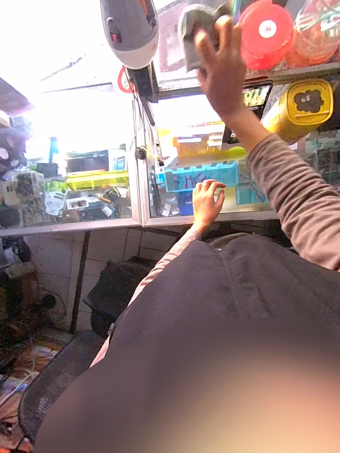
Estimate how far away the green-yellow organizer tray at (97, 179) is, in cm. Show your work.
Endpoints: (66, 183), (128, 176)
True span ~ 25.8 cm
Span in pixels = sqrt((128 - 66)**2 + (183 - 176)**2) = 62 px
Focal length ~ 190 px
Distance = focal length * true span / span in pixels = 190 * 25.8 / 62 = 79.1 cm
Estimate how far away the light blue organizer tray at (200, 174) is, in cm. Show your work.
Endpoints: (165, 181), (238, 173)
True span ~ 28.1 cm
Span in pixels = sqrt((238 - 165)**2 + (181 - 173)**2) = 73 px
Distance = focal length * true span / span in pixels = 190 * 28.1 / 73 = 73.1 cm
